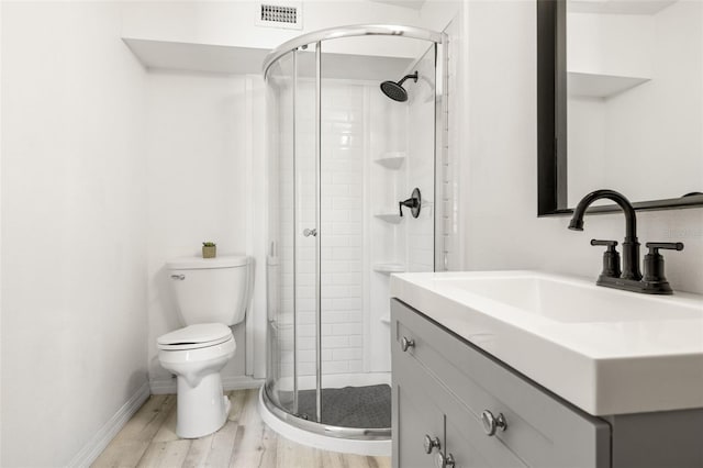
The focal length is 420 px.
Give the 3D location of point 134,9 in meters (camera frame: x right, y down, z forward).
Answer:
(-1.14, -1.18, 2.20)

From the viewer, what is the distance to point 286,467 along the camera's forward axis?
175cm

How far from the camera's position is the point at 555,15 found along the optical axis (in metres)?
1.24

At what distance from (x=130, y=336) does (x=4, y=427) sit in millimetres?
1043

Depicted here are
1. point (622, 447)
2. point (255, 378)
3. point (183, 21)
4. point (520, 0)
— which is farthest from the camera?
point (255, 378)

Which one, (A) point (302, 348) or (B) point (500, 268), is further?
(A) point (302, 348)

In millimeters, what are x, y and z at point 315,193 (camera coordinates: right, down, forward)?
(-170, -191, 1986)

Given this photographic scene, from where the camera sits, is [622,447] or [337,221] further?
[337,221]

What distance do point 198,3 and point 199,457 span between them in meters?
2.27

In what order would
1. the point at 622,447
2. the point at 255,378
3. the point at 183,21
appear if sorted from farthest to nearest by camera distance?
the point at 255,378 → the point at 183,21 → the point at 622,447

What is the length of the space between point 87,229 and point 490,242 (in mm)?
1695

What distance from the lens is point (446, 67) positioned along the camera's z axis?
1.92 metres

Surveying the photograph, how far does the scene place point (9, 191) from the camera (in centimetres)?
131

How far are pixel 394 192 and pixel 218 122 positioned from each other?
1342mm

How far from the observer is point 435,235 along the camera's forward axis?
6.29 ft

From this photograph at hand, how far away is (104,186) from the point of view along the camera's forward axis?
1998mm

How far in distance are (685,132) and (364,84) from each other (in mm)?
1349

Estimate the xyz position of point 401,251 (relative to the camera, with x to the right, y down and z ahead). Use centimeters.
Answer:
(24, 8, 197)

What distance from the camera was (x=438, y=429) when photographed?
0.82 m

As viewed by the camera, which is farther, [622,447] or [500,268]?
[500,268]

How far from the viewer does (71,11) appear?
169 cm

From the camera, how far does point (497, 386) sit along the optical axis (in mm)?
586

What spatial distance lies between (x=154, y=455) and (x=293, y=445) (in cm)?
62
